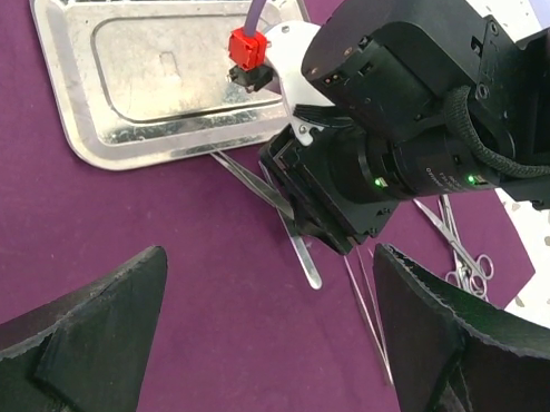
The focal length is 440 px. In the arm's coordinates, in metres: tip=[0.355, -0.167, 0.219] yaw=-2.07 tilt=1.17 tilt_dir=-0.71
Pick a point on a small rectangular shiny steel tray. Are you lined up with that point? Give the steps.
Small rectangular shiny steel tray: pixel (135, 41)
Spot straight below the gripper: (157, 278)
Error right in the image ≈ -0.034 m
Error up in the image ≈ 0.190 m
Image right, in the arm's axes = (cos(yaw), sin(yaw)) = (cos(-2.07), sin(-2.07)) = (-0.479, -0.878)
Image up, in the arm's axes = (-sin(yaw), cos(yaw)) = (0.878, -0.479)
Move = error right * image right + error up * image up = -0.034 * (-0.479, -0.878) + 0.190 * (0.878, -0.479) = (0.183, -0.061) m
New position = tip + move = (0.355, -0.167) + (0.183, -0.061) = (0.538, -0.228) m
Length of the move = sqrt(0.183^2 + (-0.061)^2) = 0.193 m
Lined up (within 0.02 m)? 0.193 >= 0.02, so no
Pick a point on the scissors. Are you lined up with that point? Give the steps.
Scissors: pixel (471, 274)
Spot straight below the gripper: (157, 278)
Error right in the image ≈ 0.336 m
Error up in the image ≈ 0.012 m
Image right, in the arm's axes = (cos(yaw), sin(yaw)) = (cos(-2.07), sin(-2.07)) = (-0.479, -0.878)
Image up, in the arm's axes = (-sin(yaw), cos(yaw)) = (0.878, -0.479)
Move = error right * image right + error up * image up = 0.336 * (-0.479, -0.878) + 0.012 * (0.878, -0.479) = (-0.150, -0.301) m
New position = tip + move = (0.355, -0.167) + (-0.150, -0.301) = (0.205, -0.468) m
Length of the move = sqrt((-0.150)^2 + (-0.301)^2) = 0.336 m
Lined up (within 0.02 m)? 0.336 >= 0.02, so no
